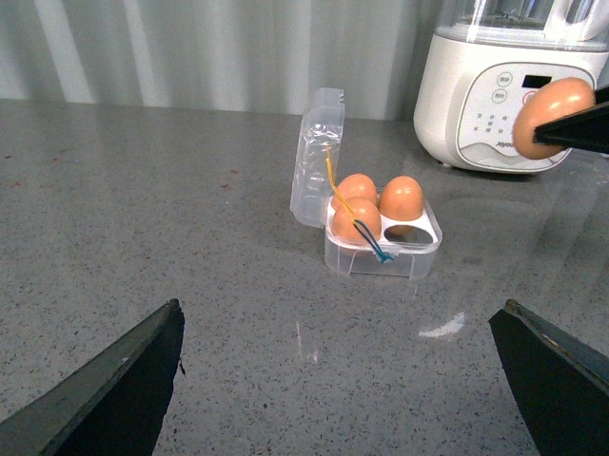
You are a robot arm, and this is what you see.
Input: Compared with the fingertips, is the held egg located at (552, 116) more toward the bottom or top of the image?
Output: Top.
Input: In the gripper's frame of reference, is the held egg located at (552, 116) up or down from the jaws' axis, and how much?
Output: Up: 1.3 cm.
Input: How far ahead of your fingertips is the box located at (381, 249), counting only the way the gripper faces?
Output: Approx. 18.5 cm.
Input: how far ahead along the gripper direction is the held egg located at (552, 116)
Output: Approx. 17.2 cm.
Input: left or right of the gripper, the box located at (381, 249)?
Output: Right.
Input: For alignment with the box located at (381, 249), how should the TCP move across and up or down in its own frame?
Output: Right: 5.4 cm, down: 9.7 cm.
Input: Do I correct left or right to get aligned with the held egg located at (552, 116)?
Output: Right.
